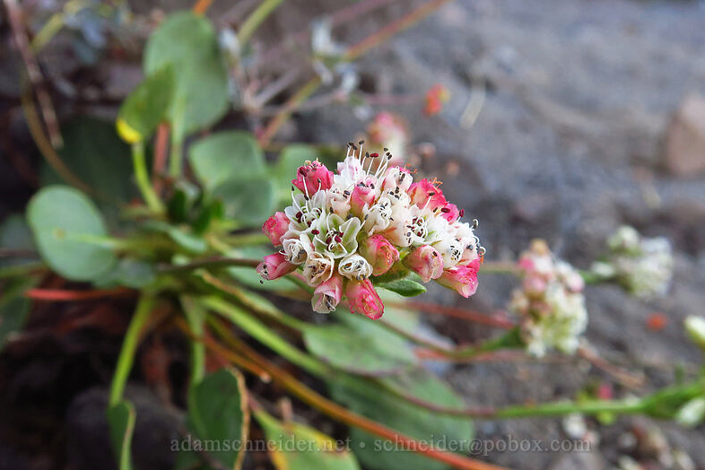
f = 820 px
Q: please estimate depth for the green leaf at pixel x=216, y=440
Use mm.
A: 109 mm
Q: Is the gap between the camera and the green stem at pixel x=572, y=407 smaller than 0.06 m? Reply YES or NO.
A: NO
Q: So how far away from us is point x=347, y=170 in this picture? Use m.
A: 0.091 m
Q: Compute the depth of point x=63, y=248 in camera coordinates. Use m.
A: 0.122 m
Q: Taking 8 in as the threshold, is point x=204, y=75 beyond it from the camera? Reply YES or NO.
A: NO
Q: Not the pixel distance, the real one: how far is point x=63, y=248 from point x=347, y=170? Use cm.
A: 5.3 cm
